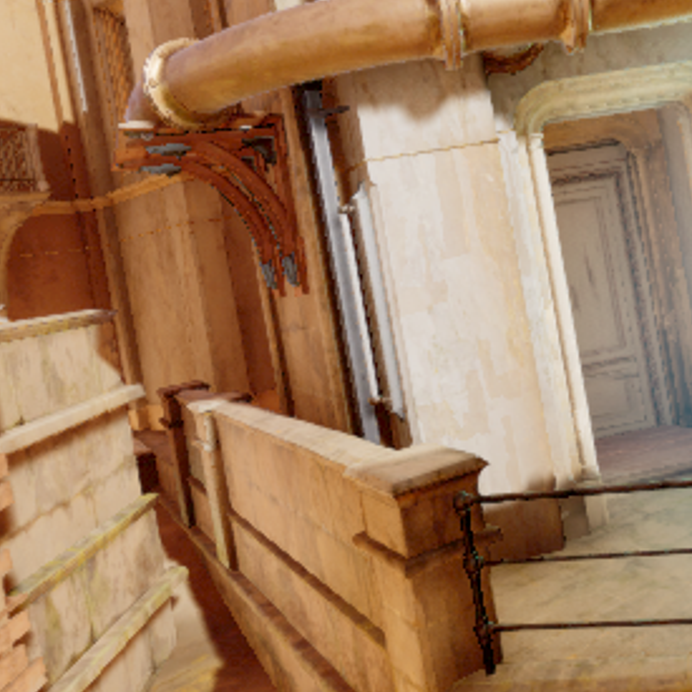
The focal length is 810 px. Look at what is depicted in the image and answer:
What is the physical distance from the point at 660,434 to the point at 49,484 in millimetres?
6021

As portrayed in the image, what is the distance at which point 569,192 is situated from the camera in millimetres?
8644

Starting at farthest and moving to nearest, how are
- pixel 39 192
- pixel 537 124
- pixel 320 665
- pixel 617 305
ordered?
pixel 39 192 → pixel 617 305 → pixel 320 665 → pixel 537 124

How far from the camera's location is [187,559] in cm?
1221

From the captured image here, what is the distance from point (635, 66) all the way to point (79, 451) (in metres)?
6.49

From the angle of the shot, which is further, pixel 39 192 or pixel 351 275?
pixel 39 192

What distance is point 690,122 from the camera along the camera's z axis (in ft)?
20.4

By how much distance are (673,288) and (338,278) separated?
167 inches

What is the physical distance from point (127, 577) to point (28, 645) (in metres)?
1.75

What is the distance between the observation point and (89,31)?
1639 cm

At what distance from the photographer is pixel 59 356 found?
344 inches

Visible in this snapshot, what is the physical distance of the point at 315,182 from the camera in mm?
6395

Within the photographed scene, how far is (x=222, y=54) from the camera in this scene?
585 centimetres

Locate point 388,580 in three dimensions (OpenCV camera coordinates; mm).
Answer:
(297, 1313, 4873)

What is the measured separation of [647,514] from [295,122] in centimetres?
421

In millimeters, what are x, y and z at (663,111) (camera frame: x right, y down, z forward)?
(3367, -2496, 7871)

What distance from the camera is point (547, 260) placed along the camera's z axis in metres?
6.30

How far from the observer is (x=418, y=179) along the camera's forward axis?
593cm

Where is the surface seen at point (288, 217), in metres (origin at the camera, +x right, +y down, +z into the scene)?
(-0.45, -1.16, 7.25)

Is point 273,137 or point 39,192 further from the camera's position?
point 39,192

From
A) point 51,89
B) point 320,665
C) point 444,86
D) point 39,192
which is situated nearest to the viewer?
point 444,86

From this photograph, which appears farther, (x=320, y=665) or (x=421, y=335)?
(x=320, y=665)

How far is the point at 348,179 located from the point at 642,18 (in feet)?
8.51
